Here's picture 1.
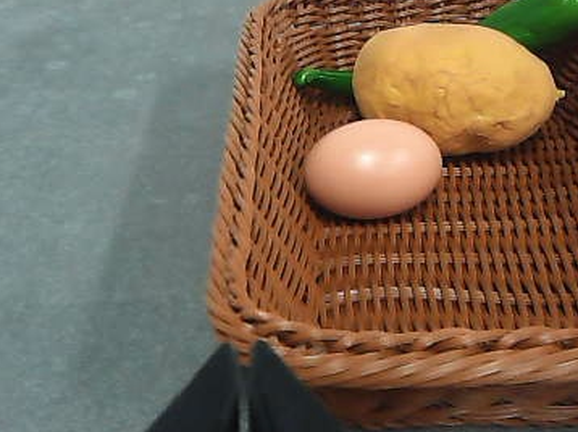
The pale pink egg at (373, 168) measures 2 inches across.
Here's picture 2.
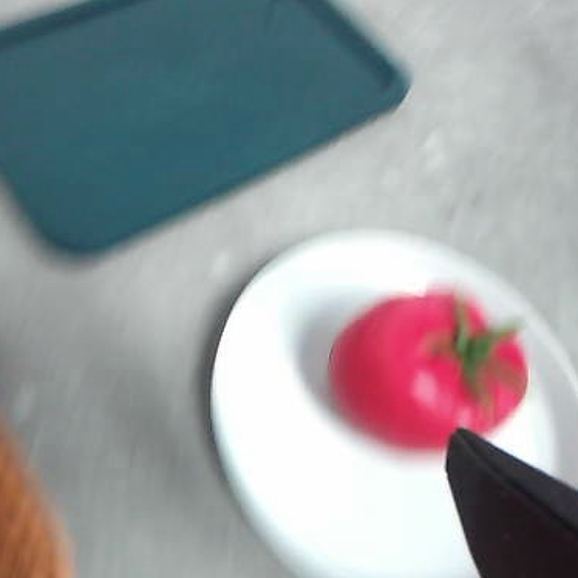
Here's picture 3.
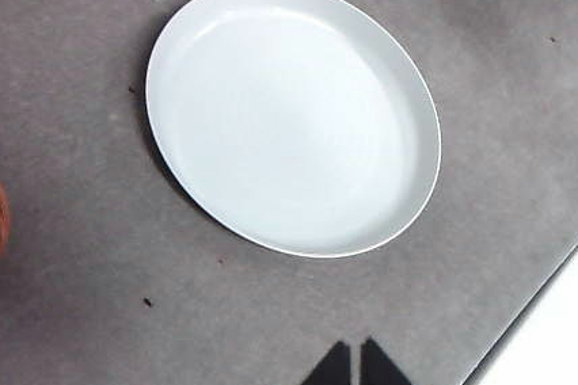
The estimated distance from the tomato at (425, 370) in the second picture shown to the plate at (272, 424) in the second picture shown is 3 inches.
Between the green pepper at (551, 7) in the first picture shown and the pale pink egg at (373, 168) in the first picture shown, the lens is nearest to the pale pink egg.
